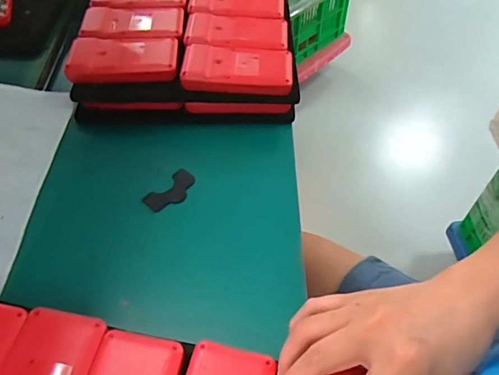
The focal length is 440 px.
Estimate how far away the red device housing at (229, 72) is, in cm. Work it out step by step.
Endpoints: (181, 67), (292, 75)
Physical span: about 12.2 cm
Span in pixels = sqrt((292 - 181)^2 + (75 - 67)^2) = 111 px
Distance from the camera = focal length * physical span / span in pixels = 440 * 12.2 / 111 = 48.4 cm
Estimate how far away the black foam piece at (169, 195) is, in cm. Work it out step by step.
Endpoints: (150, 209), (193, 175)
Physical span: about 5.5 cm
Span in pixels = sqrt((193 - 150)^2 + (209 - 175)^2) = 55 px
Distance from the camera = focal length * physical span / span in pixels = 440 * 5.5 / 55 = 44.0 cm
